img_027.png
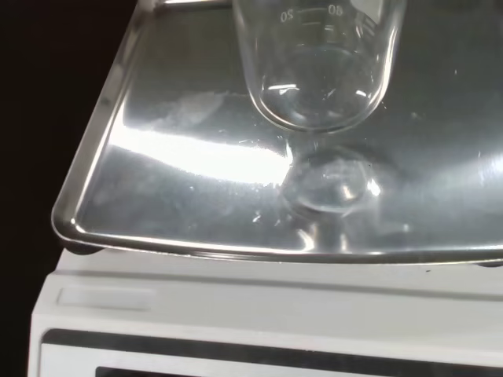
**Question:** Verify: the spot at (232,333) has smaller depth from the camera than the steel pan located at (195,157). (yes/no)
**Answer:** Yes.

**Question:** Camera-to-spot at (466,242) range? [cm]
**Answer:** 16.5 cm.

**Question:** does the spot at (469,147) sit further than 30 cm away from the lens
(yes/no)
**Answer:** No.

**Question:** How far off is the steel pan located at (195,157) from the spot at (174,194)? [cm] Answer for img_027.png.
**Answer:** 1.9 cm.

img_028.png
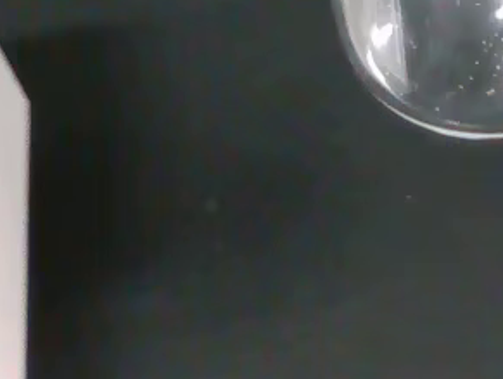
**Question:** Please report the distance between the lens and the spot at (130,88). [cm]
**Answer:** 44.2 cm.

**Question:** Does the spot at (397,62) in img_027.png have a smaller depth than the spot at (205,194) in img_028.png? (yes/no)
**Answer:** Yes.

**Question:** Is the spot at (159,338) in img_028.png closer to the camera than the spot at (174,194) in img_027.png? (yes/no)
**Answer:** No.

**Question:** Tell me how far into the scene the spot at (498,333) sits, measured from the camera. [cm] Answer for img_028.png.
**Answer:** 34.4 cm.

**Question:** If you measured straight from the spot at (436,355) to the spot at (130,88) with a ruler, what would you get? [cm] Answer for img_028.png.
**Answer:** 17.6 cm.

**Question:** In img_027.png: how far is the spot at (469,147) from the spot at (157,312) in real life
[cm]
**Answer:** 13.3 cm.

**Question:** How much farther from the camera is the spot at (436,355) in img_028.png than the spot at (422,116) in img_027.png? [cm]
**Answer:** 14.7 cm.

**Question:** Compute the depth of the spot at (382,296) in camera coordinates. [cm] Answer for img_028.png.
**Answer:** 36.0 cm.

